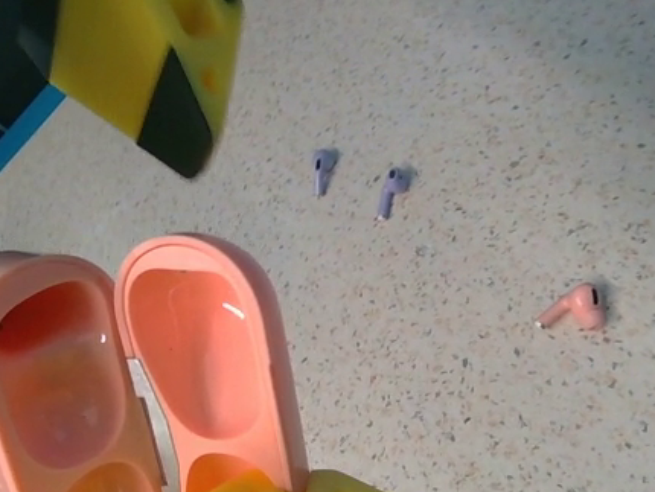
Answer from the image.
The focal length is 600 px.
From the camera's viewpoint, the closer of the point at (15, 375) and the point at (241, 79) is the point at (15, 375).
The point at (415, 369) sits 32.3 cm from the camera.
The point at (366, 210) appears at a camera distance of 38.4 cm.
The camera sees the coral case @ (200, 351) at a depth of 8.8 cm.
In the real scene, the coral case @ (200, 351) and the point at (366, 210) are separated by 30.1 cm, point to point.
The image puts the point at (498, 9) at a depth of 40.3 cm.
